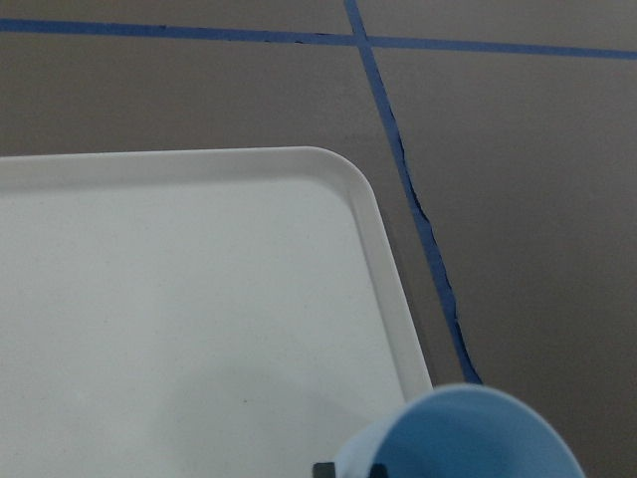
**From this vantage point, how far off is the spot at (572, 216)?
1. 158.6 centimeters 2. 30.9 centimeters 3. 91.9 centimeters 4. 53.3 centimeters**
2. 30.9 centimeters

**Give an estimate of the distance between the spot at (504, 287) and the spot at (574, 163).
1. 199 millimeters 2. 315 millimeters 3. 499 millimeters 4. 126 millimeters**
4. 126 millimeters

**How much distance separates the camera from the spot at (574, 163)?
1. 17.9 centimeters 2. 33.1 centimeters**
2. 33.1 centimeters

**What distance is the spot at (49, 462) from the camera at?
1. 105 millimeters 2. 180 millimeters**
2. 180 millimeters

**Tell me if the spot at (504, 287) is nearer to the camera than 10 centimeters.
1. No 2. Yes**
1. No

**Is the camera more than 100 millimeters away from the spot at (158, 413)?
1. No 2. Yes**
2. Yes

